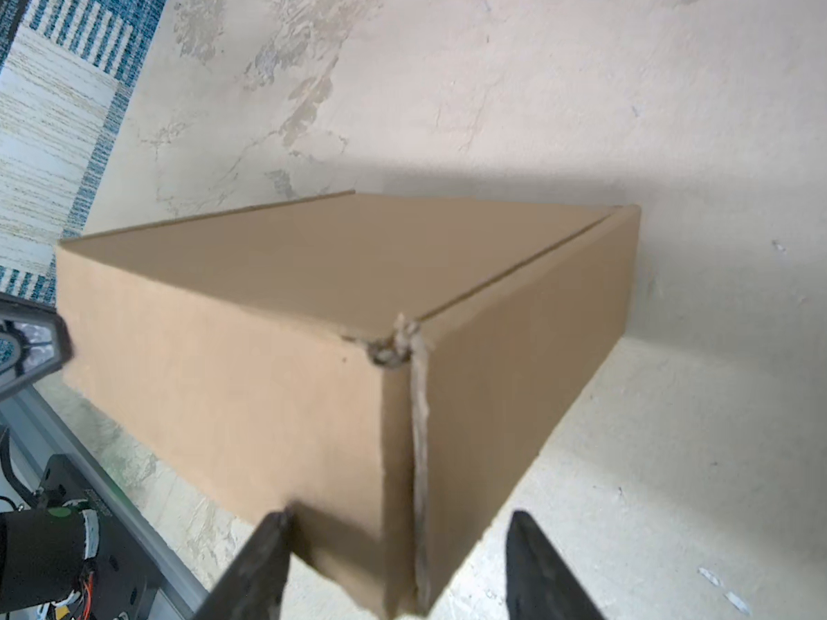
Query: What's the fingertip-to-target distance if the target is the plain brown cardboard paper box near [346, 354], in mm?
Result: Approx. 43 millimeters.
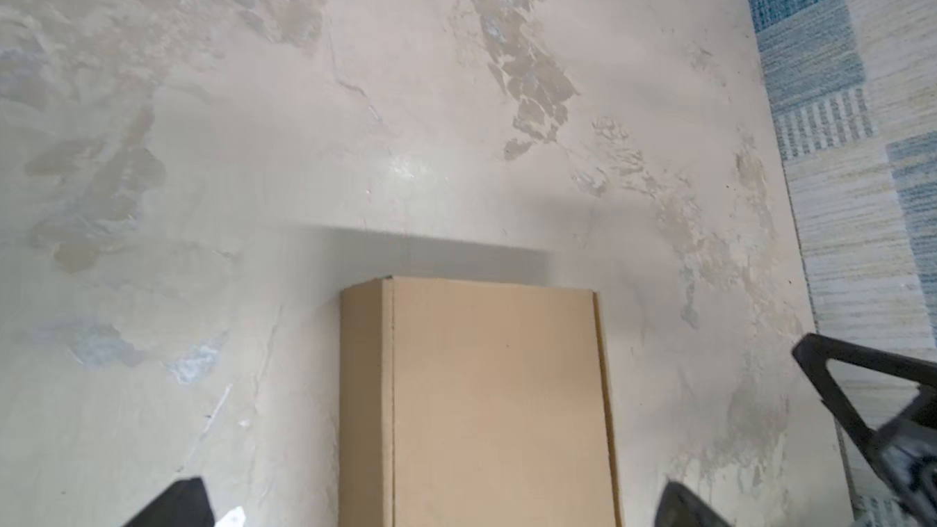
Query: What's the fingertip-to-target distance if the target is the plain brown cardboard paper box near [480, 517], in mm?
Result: Approx. 142 millimeters.
